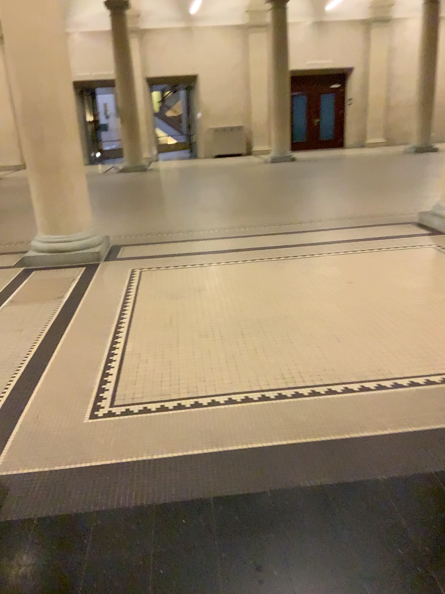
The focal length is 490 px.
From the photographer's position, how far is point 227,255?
15.8 ft

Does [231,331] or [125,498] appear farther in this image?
[231,331]

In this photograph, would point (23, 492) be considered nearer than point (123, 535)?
No

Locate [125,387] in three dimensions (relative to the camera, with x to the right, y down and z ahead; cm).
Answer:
(-49, 49, 249)

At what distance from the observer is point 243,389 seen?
2.40 metres

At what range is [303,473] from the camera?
5.91ft

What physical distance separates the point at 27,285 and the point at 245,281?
185 cm

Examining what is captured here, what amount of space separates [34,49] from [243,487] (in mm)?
4129

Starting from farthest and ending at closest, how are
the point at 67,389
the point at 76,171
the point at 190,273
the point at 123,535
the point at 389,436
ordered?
1. the point at 76,171
2. the point at 190,273
3. the point at 67,389
4. the point at 389,436
5. the point at 123,535

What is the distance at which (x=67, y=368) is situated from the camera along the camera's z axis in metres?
2.71

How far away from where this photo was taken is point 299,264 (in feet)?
14.5

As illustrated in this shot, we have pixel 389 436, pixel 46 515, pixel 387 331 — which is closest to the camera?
pixel 46 515

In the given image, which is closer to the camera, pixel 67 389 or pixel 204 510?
pixel 204 510

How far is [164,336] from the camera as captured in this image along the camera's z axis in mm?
3061

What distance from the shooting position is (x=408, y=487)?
1.73 meters

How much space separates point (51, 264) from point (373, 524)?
13.0 feet

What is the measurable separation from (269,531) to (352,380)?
105 centimetres

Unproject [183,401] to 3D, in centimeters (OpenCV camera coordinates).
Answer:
(-18, 53, 234)

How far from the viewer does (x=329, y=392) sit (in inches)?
92.2

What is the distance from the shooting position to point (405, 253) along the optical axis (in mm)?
4555

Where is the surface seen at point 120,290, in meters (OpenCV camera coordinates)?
(-0.82, 0.00, 3.98)

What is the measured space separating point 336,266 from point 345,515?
289cm

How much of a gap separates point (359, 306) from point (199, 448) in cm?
179
